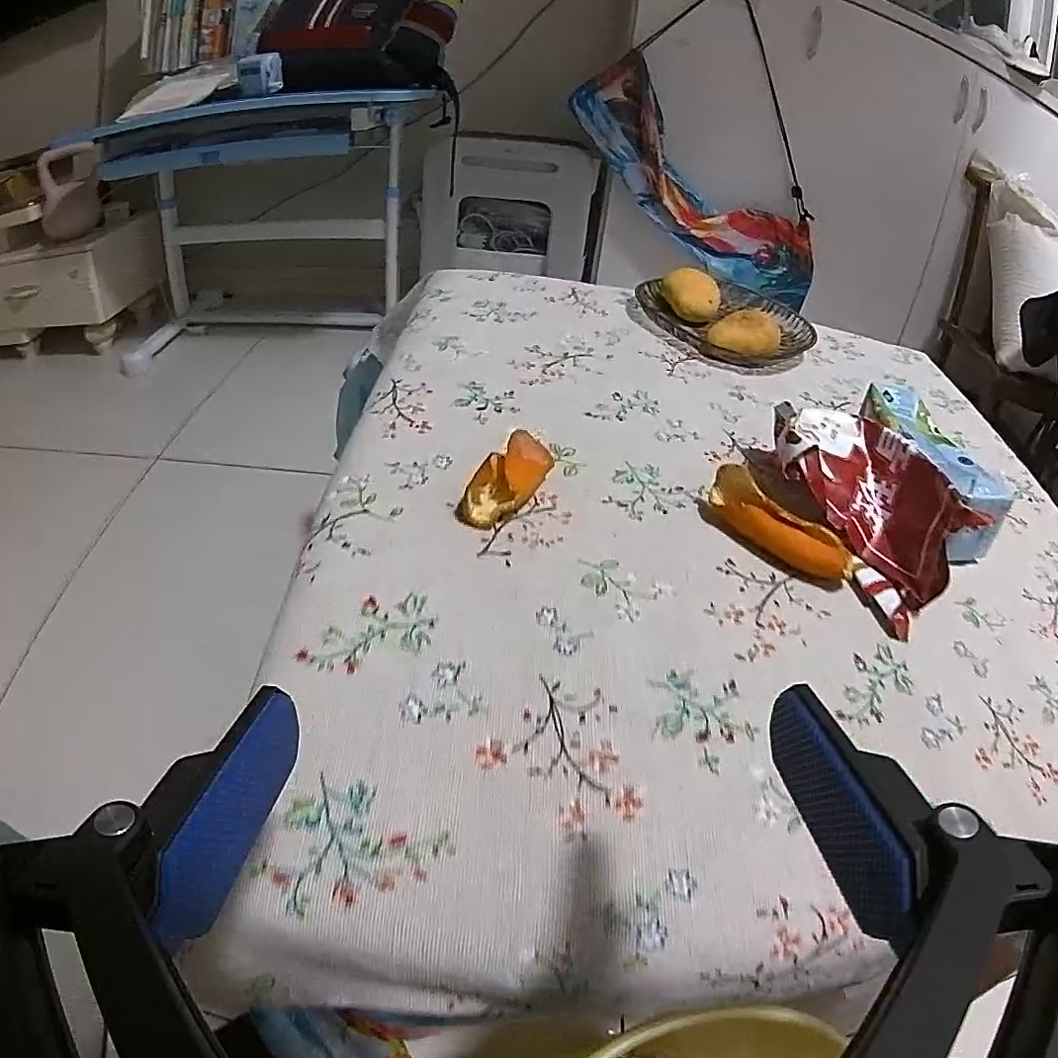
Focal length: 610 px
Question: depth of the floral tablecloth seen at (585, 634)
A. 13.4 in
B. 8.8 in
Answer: B

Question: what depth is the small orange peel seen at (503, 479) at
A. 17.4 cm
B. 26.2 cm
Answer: B

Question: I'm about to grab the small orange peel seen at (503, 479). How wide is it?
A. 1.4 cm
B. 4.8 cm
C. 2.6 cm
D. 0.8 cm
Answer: C

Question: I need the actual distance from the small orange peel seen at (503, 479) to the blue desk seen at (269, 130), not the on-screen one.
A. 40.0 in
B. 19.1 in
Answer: A

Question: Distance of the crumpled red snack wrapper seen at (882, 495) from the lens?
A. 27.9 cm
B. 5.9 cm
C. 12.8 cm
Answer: A

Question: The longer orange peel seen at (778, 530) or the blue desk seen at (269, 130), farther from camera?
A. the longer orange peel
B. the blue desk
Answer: B

